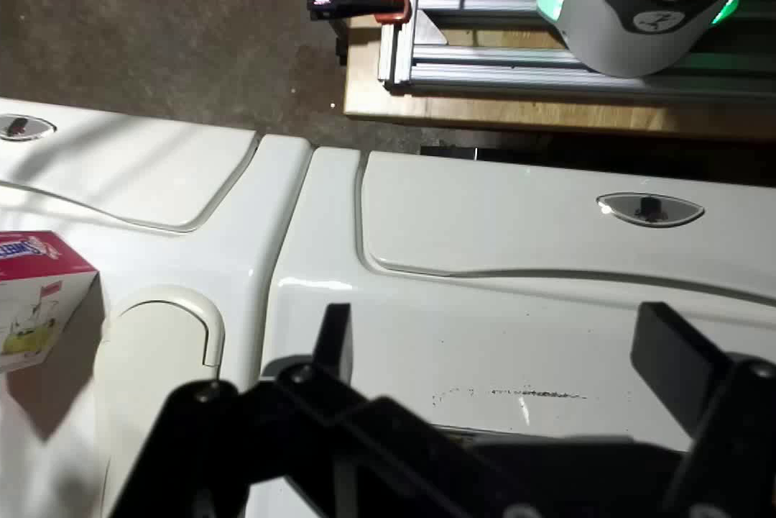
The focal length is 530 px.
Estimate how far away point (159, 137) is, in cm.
60.2
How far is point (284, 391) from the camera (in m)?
0.110
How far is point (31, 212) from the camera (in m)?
0.571
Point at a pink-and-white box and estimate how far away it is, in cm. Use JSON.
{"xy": [3, 306], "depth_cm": 45.6}
